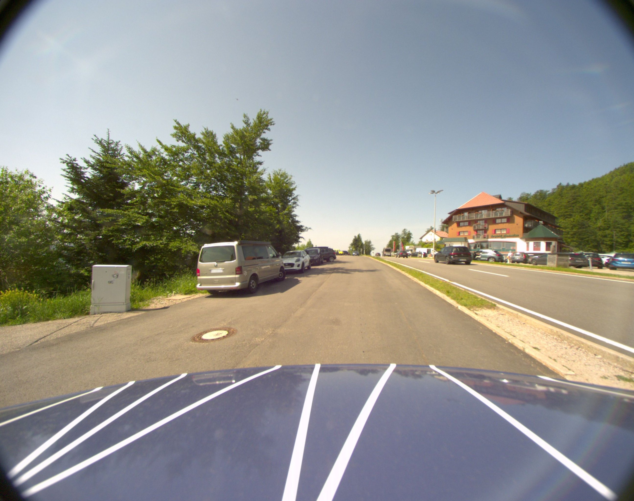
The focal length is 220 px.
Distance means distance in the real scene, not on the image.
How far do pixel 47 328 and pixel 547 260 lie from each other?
75.7ft

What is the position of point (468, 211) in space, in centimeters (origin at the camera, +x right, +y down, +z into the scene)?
(4554, -1265, 6756)

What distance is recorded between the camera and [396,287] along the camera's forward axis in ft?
30.3

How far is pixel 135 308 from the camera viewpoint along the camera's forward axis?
7.00 metres

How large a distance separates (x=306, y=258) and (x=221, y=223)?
6.47 m

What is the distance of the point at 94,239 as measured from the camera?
33.7 ft

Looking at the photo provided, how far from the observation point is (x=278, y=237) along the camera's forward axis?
65.1ft

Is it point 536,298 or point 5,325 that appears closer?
point 5,325

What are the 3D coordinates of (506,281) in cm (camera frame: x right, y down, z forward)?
(860, 129, 1017)

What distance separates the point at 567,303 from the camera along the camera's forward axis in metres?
6.10

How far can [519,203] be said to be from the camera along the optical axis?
58250 mm

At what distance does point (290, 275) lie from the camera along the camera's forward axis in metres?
14.8

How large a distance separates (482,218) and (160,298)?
78.0 metres

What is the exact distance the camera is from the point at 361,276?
1285 cm

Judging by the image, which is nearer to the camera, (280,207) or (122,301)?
(122,301)

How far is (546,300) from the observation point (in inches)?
253

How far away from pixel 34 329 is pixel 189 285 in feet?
14.2

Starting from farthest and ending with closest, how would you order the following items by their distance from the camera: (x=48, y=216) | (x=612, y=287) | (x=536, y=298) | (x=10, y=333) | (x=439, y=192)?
(x=439, y=192)
(x=48, y=216)
(x=612, y=287)
(x=536, y=298)
(x=10, y=333)

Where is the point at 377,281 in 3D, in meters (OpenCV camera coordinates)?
(2.87, 1.38, 10.78)

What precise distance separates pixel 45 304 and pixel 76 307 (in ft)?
2.31

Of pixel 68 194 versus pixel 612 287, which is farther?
pixel 68 194

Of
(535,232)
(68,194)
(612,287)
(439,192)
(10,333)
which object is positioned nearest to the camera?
(10,333)

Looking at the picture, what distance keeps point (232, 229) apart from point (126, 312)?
6509mm
